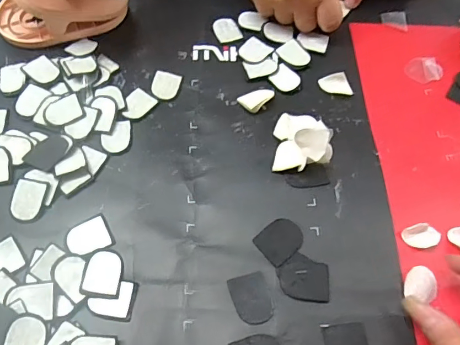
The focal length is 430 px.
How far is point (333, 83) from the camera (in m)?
0.391
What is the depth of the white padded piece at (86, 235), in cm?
31.5
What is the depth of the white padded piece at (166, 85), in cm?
38.6
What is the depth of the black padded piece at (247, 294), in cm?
30.1
